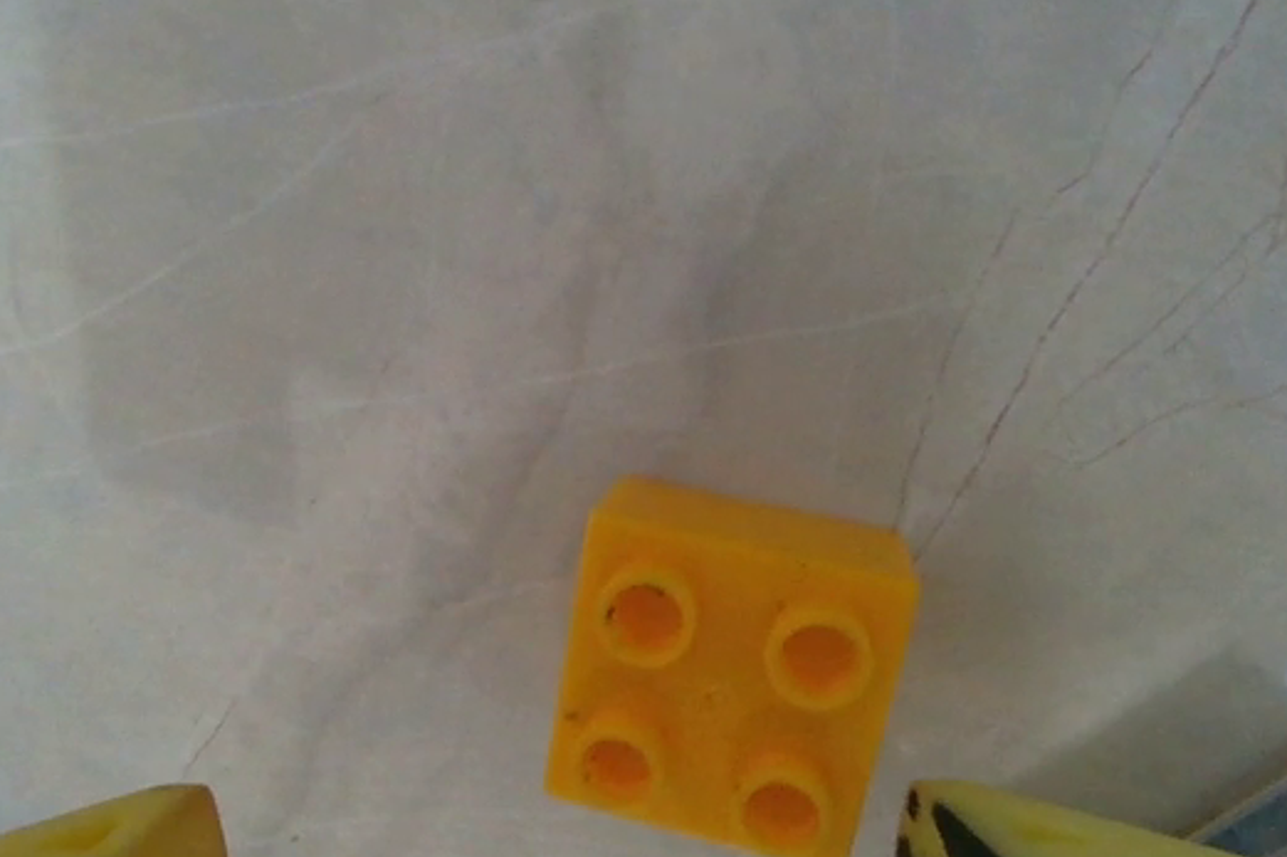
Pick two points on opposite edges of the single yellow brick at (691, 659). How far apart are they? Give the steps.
Physical size ≈ 3.1 cm
Endpoints: (569, 629), (888, 709)
Apparent size = √((888 - 569)² + (709 - 629)²) = 329 px
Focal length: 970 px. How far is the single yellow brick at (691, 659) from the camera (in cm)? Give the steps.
Depth = focal length × physical size / apparent size = 970 × 3.1 / 329 = 9.1 cm
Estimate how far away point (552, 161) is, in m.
0.11
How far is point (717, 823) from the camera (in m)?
0.10
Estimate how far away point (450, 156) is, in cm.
11.0
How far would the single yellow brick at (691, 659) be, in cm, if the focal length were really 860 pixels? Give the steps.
Depth = focal length × physical size / apparent size = 860 × 3.1 / 329 = 8.1 cm
